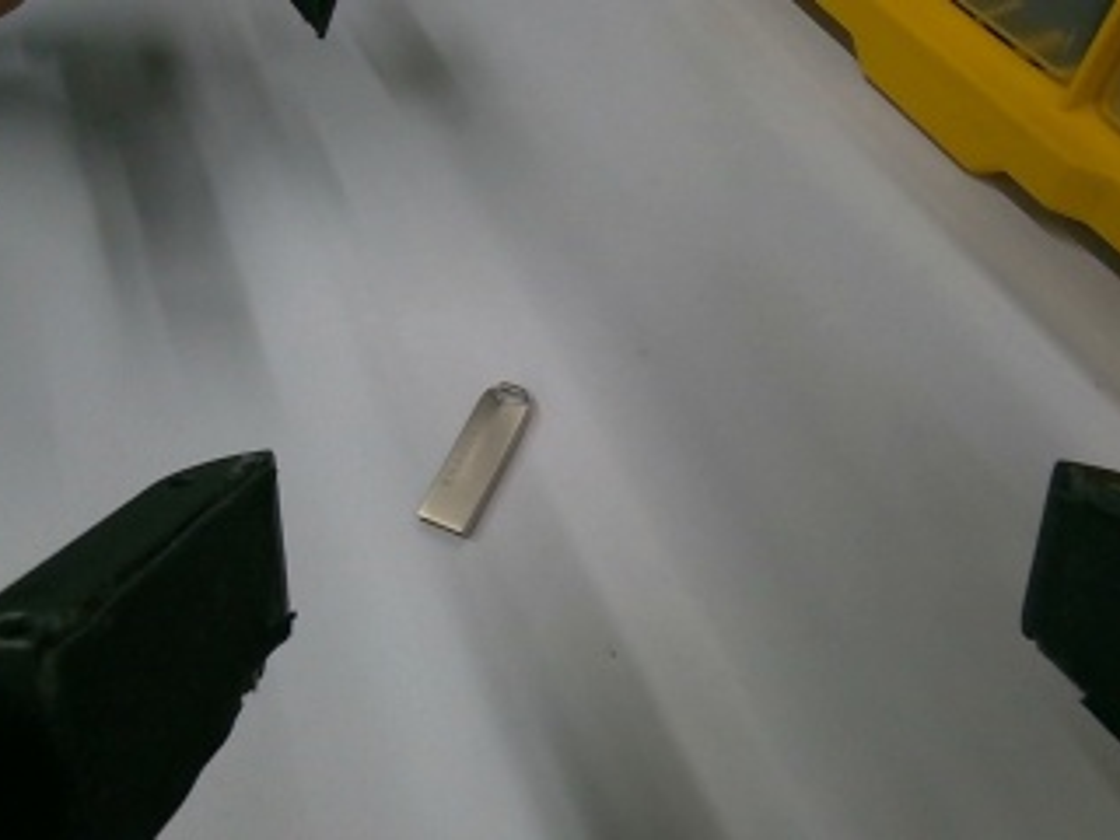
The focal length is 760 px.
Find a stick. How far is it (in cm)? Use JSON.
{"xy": [474, 460], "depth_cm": 17.8}
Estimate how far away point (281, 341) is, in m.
0.204
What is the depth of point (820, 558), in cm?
16.1
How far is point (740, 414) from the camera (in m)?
0.180
